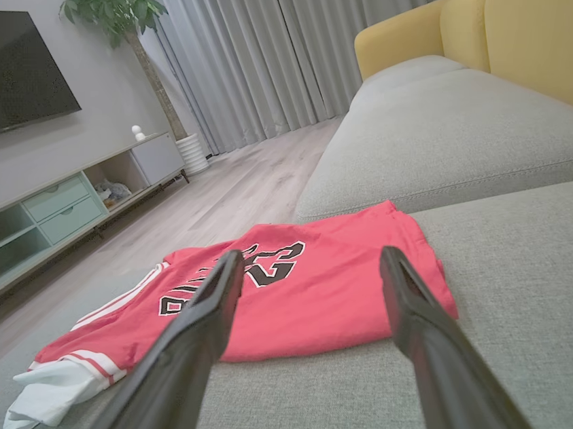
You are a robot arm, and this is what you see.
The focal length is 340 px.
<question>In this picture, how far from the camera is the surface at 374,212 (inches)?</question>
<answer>16.7 in</answer>
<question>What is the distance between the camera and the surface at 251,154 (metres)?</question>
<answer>3.409 m</answer>
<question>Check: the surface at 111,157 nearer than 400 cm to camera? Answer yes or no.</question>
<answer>yes</answer>
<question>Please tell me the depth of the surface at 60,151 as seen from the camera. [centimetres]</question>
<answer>246.1 cm</answer>
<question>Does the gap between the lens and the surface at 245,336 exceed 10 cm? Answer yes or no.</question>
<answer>yes</answer>
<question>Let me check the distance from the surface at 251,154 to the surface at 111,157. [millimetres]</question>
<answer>1287 mm</answer>
